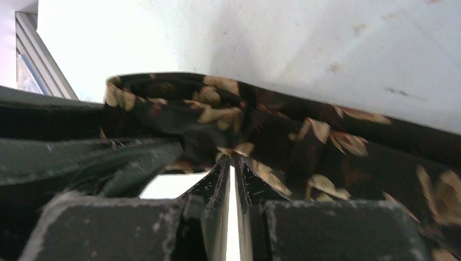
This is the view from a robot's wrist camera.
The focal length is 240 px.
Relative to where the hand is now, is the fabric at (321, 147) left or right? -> right
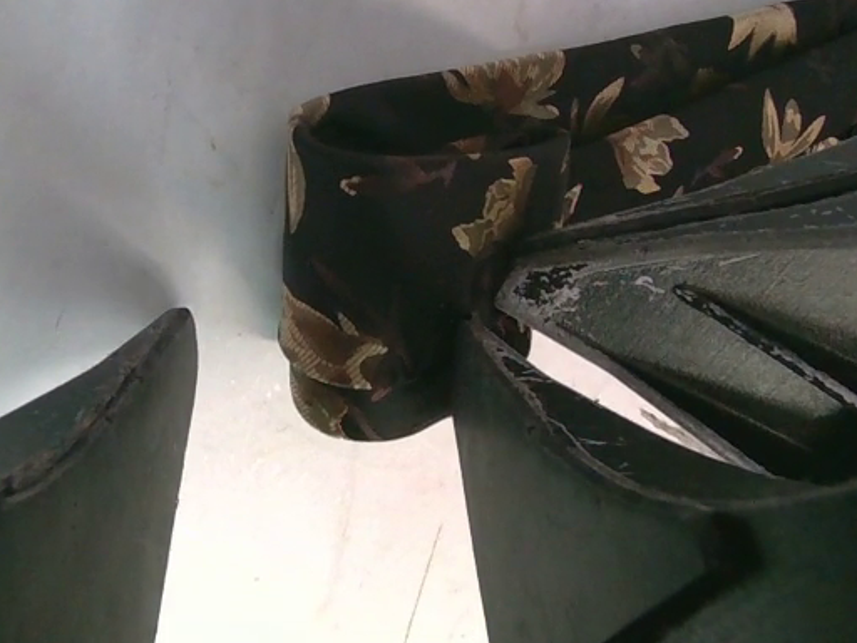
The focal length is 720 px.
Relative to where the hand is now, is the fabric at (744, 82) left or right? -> right
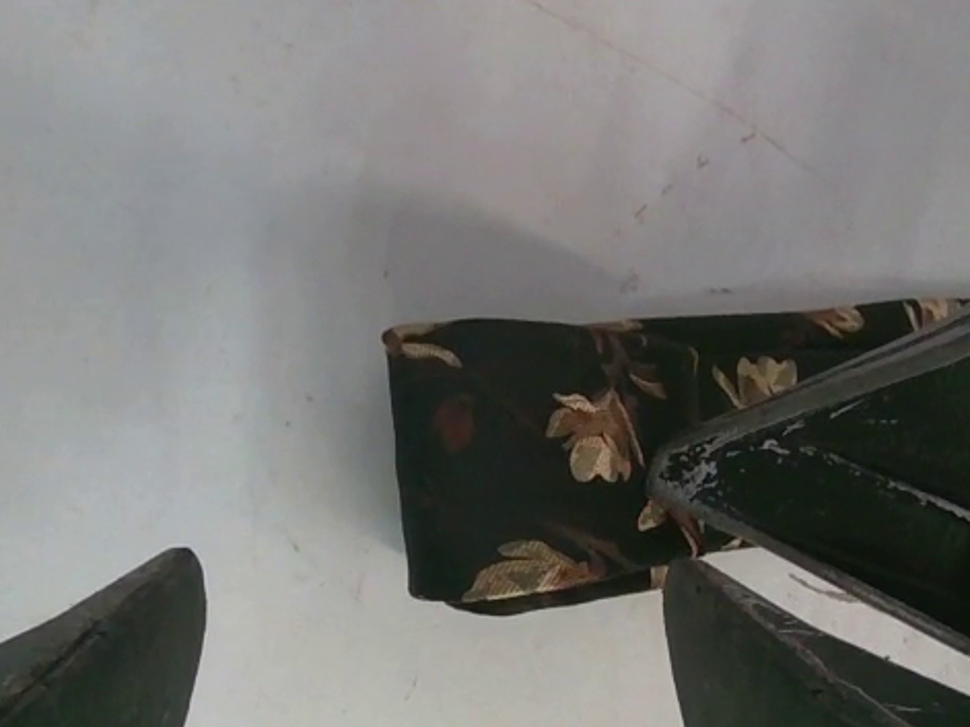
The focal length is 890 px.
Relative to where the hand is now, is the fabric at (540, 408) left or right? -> right
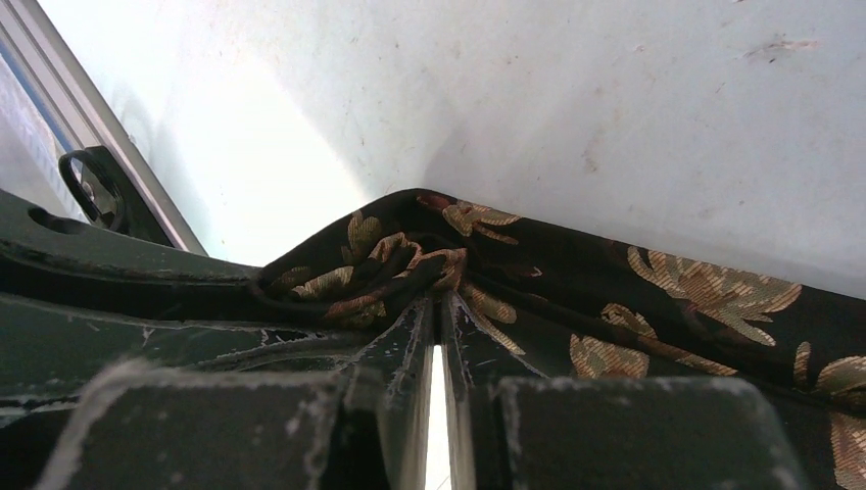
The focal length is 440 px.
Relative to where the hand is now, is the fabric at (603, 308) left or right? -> right
